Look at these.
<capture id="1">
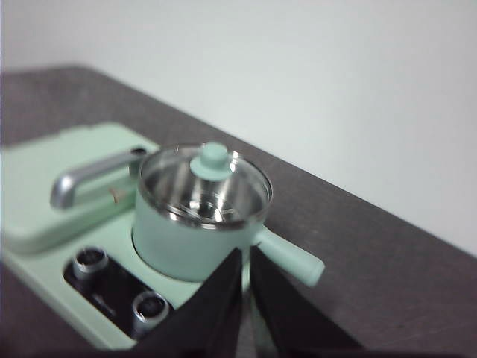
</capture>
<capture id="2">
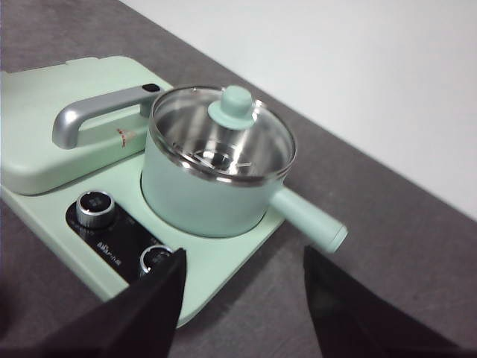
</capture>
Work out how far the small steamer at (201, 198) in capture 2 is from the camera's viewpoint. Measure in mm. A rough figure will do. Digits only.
317
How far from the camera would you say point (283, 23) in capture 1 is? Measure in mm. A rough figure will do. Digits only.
695
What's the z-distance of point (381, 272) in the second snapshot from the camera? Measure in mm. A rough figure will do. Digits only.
472
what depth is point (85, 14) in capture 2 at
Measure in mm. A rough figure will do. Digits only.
770
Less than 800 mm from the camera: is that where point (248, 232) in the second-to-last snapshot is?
yes
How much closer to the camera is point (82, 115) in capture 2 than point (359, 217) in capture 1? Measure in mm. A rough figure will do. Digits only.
344
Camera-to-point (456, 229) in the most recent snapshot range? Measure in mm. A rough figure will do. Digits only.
607
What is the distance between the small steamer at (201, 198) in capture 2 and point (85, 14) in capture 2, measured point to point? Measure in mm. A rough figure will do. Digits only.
680
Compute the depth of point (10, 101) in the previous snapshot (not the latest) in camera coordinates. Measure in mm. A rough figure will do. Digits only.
707
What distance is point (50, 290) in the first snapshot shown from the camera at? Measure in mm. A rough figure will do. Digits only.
327
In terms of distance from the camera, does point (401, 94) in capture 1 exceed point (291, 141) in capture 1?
no
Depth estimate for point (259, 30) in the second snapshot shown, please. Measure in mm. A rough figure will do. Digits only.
733
